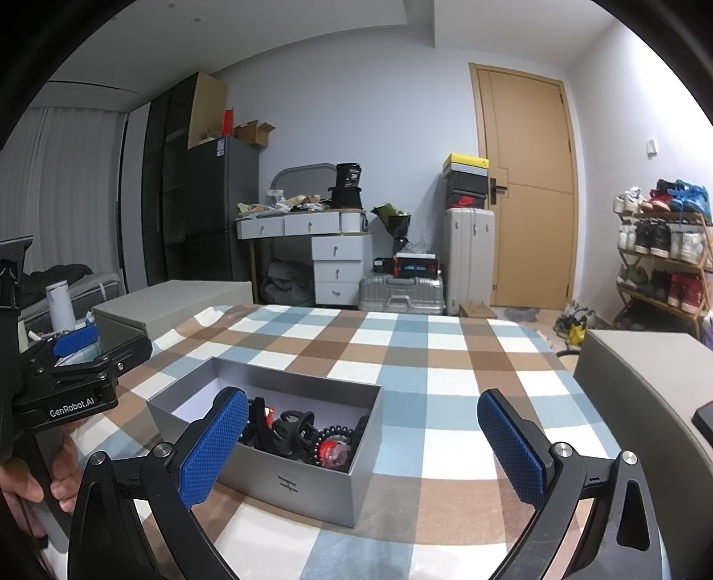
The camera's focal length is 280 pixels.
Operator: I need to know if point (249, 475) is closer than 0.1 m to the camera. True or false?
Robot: false
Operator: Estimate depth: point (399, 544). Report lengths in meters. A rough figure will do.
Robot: 0.13 m
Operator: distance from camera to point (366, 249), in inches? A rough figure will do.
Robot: 72 in
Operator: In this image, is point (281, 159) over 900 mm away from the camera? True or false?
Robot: true
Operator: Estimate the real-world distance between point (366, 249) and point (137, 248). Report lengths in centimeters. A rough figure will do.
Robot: 247 cm
